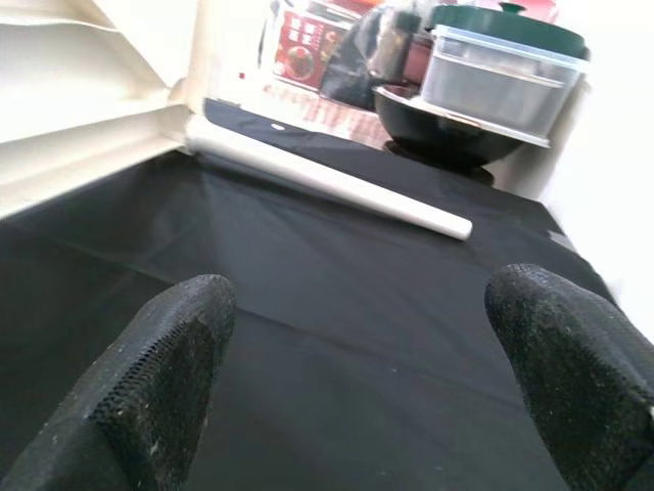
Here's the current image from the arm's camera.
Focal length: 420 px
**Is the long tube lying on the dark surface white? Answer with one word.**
Yes

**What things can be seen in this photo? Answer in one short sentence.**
There is a long white tube on a black covering, a dark bowl, a clear plastic container, a green lid, a red box, a dark plastic bag and two dark gripper fingers.

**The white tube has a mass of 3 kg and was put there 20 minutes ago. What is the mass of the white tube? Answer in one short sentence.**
The white tube has a mass of 3 kg.

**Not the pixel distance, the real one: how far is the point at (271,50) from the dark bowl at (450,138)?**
Approximately 60.2 centimeters.

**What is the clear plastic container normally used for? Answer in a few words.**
Storing food or small items.

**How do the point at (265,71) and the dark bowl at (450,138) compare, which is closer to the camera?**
Looks like the dark bowl at (450,138).

